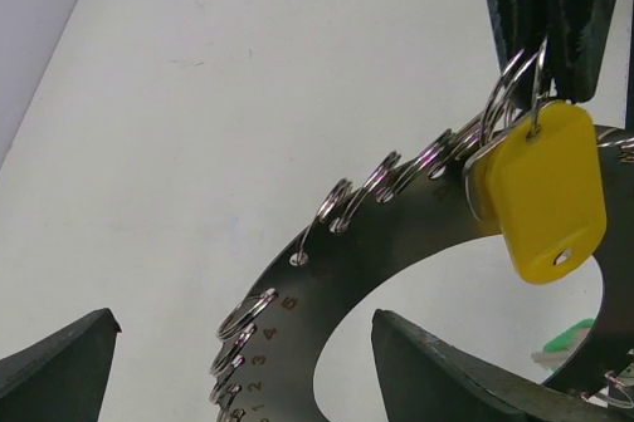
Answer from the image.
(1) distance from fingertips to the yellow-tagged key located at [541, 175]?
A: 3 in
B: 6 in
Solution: A: 3 in
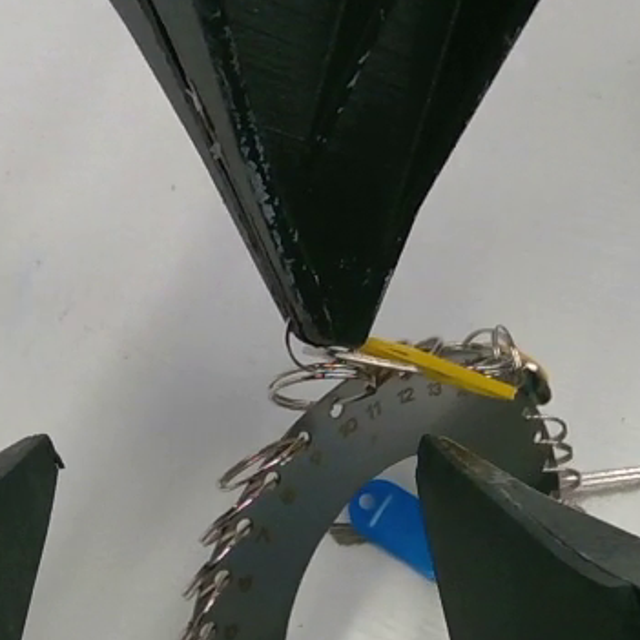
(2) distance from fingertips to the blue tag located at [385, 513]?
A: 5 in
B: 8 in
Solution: A: 5 in
